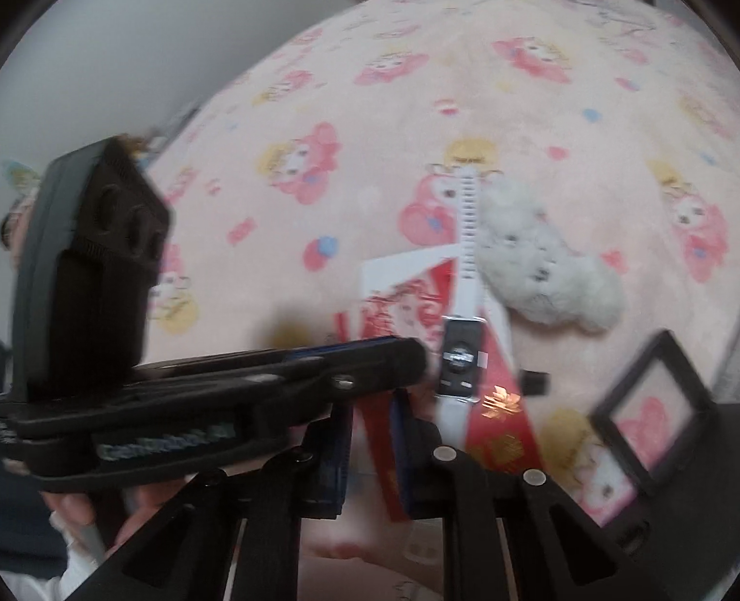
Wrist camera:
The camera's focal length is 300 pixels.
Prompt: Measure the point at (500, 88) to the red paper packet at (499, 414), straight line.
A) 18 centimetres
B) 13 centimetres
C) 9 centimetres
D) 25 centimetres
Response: D) 25 centimetres

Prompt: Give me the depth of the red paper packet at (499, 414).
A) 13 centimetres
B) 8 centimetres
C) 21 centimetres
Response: A) 13 centimetres

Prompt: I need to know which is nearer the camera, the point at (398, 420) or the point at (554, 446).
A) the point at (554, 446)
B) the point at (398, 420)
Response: B) the point at (398, 420)

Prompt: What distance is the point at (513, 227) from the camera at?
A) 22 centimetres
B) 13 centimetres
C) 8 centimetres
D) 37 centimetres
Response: B) 13 centimetres

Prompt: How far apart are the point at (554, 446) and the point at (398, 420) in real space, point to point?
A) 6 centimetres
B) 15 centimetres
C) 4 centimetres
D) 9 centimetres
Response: D) 9 centimetres

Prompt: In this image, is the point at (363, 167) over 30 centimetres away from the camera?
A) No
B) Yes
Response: A) No

